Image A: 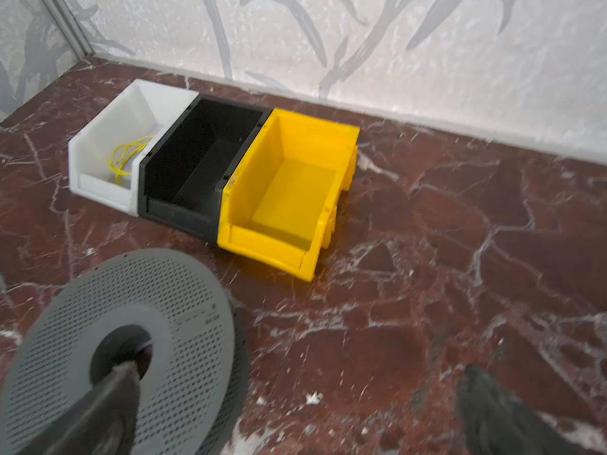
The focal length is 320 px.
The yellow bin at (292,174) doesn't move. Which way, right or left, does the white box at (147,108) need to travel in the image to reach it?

right

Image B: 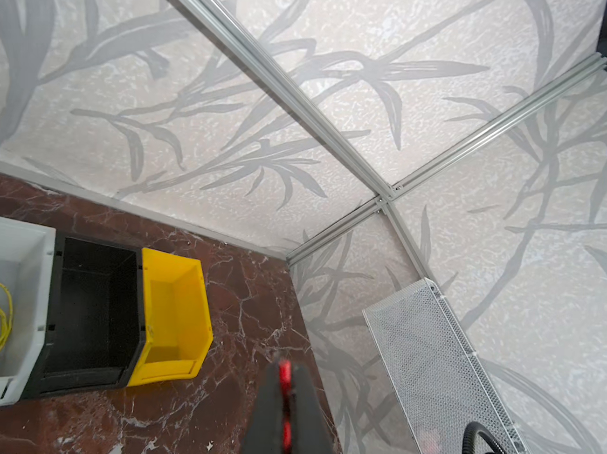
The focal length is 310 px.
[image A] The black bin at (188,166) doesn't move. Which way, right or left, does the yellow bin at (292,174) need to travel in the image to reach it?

left

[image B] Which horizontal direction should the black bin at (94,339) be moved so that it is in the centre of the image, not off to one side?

right

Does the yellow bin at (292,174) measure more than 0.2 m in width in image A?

no

